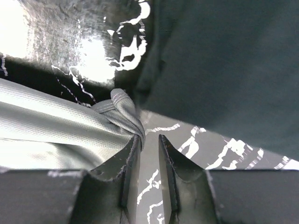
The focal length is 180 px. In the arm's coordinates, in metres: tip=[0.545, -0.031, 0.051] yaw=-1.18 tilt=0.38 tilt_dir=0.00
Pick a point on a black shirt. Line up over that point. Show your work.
Black shirt: pixel (224, 61)
Where the gripper would land: (144, 117)
Gap right in the picture: about 0.050 m
Gap up in the picture: about 0.061 m
Picture right, in the arm's axes = (cos(yaw), sin(yaw)) = (cos(-1.18), sin(-1.18)) = (0.381, -0.925)
Picture up, in the arm's axes = (-sin(yaw), cos(yaw)) = (0.925, 0.381)
Move = gap right * picture right + gap up * picture up = 0.050 * (0.381, -0.925) + 0.061 * (0.925, 0.381) = (0.075, -0.023) m
Target = tip + move = (0.545, -0.031) + (0.075, -0.023) = (0.620, -0.054) m
Length of the move = sqrt(0.075^2 + (-0.023)^2) = 0.078 m
Lined up to begin with (within 0.02 m)? 0.078 >= 0.02, so no
